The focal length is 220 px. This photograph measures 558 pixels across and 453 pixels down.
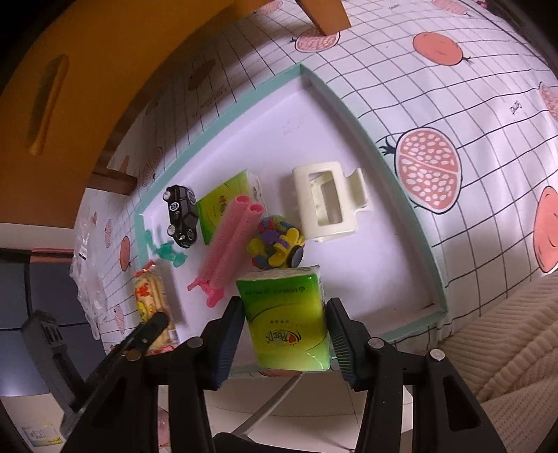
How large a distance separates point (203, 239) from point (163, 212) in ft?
0.332

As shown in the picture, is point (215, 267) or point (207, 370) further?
point (215, 267)

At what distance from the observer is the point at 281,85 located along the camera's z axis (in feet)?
0.574

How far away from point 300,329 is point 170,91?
1.467 ft

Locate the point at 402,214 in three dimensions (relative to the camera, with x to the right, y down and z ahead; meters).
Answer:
(0.085, -0.021, 0.132)

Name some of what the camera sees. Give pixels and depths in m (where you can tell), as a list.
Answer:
- cracker packet [150, 299]: 0.200 m
- colourful ball [277, 242]
- green tissue pack [286, 313]: 0.105 m

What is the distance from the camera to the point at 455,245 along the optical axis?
11.2cm

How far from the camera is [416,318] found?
12.4cm

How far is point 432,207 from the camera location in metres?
0.121

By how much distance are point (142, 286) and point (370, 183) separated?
0.810ft

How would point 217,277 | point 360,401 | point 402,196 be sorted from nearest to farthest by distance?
point 402,196 < point 217,277 < point 360,401

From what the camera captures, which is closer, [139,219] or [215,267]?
[215,267]

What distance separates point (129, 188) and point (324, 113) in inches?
13.42

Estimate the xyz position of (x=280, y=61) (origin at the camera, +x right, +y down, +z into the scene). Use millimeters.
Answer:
(0, -213, 186)

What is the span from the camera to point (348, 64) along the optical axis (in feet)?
0.476

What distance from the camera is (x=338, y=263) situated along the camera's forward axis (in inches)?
6.01

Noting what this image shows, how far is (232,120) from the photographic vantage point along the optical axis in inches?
8.01

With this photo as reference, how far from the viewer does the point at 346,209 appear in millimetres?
135
